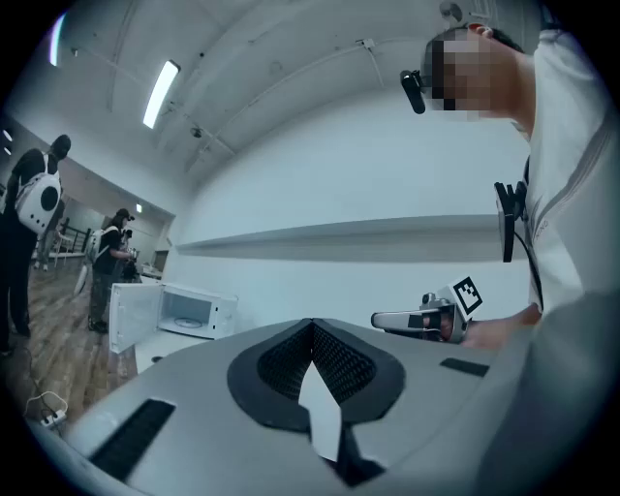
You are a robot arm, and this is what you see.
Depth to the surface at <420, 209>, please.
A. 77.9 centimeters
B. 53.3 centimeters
B.

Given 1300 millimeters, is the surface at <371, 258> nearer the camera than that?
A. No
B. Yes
B.

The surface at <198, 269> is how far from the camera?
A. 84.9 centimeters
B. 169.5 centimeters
B.

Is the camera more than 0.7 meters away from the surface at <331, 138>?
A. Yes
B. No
A.

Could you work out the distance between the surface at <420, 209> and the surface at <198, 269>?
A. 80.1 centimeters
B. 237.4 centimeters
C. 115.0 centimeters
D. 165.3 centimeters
B.

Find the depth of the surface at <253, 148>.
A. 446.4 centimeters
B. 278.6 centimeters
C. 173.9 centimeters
C.

